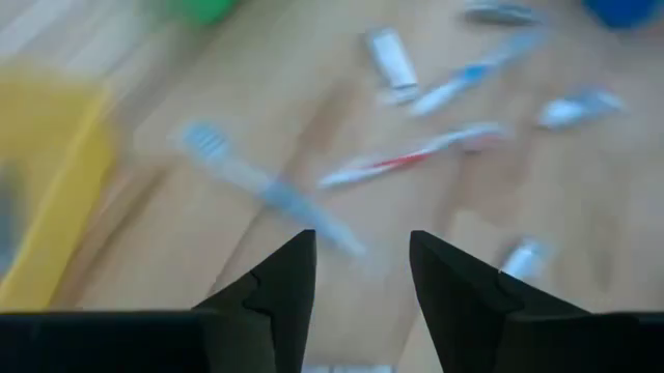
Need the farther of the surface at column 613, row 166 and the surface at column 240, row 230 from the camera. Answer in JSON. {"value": "surface at column 613, row 166"}
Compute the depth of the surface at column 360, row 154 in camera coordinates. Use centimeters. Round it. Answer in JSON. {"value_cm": 28}
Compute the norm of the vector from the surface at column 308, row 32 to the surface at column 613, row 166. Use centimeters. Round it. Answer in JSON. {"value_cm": 31}
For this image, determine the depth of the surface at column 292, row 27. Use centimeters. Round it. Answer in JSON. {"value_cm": 31}
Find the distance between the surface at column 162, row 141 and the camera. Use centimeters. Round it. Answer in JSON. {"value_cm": 26}
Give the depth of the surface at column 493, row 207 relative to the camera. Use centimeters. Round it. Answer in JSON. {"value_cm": 28}
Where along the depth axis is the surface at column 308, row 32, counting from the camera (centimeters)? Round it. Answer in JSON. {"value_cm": 31}
